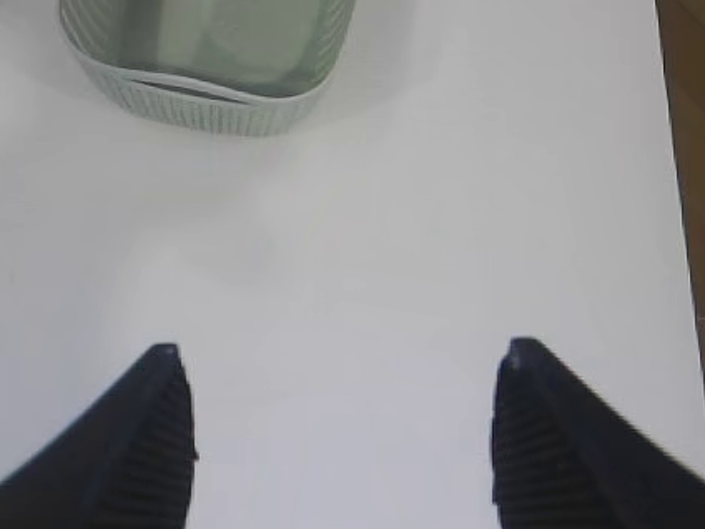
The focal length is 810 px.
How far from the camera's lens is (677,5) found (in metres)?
1.375

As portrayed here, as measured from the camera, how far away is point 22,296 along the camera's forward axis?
1.504ft

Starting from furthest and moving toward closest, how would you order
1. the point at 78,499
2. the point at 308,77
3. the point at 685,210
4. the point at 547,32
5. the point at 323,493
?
the point at 685,210
the point at 547,32
the point at 308,77
the point at 323,493
the point at 78,499

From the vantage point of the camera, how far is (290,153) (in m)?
0.500

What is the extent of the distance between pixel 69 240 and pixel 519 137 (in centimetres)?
28.5

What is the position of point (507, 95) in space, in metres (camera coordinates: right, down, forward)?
(0.103, -0.111, 0.531)

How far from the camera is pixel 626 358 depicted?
50.4 cm

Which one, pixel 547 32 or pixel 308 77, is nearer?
pixel 308 77

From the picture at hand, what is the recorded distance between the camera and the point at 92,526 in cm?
7.8

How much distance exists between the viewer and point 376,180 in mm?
505

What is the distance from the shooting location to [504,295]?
501mm

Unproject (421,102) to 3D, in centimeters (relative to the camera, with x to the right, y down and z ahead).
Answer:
(4.5, -10.5, 52.1)

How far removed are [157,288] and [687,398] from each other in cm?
32.2

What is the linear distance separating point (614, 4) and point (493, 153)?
14.8 cm

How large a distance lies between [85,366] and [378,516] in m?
0.180

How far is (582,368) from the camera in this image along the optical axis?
0.499 m

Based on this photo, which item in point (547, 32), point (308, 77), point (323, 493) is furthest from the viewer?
point (547, 32)

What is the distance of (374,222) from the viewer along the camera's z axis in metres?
0.499

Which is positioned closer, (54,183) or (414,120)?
(54,183)

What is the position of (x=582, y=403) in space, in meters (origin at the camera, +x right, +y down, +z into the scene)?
(0.027, 0.016, 0.098)

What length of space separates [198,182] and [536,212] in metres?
0.211

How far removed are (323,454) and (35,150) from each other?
24.2cm

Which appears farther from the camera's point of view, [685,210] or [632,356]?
[685,210]
